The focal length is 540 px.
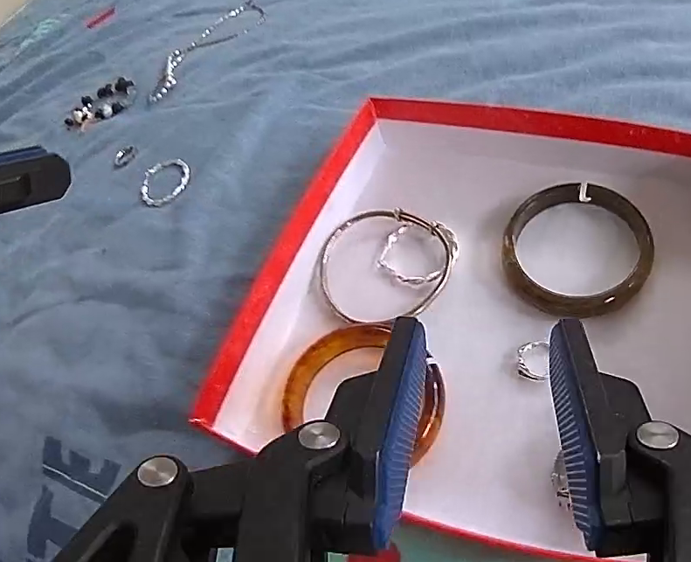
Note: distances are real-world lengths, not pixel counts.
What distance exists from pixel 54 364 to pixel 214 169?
164 millimetres

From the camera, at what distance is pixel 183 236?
1.037ft

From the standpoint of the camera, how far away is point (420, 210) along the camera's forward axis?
0.946ft

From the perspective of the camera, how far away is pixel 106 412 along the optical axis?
272mm

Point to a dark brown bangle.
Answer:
[577,303]

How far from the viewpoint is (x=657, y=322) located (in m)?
0.21

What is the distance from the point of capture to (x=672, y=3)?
1.114 ft

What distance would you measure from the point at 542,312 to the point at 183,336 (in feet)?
0.60

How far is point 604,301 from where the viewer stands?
217mm

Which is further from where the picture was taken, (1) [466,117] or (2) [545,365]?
(1) [466,117]

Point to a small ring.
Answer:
(529,360)

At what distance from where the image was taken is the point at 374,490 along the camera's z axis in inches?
3.02

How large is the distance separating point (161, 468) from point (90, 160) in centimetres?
39.8

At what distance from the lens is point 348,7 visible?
44.6 centimetres

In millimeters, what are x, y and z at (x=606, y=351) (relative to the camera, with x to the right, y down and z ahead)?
(111, 34, 212)

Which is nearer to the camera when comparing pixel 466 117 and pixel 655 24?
pixel 466 117

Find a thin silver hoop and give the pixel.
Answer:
(335, 264)

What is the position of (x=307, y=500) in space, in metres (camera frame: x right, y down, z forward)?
(-0.007, 0.031, 0.073)

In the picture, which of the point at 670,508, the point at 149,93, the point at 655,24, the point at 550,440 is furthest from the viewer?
the point at 149,93

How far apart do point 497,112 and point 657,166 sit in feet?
0.29

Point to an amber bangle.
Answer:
[312,365]
